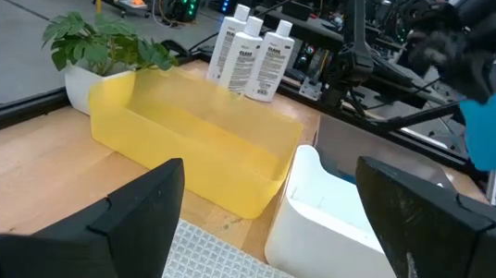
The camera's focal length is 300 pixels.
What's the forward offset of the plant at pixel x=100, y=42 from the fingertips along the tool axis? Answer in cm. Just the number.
26.7
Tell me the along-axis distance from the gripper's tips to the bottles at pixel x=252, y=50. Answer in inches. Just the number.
17.2
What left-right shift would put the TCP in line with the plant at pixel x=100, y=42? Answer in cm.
left: 17.9
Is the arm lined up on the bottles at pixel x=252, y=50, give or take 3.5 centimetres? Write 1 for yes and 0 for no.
1
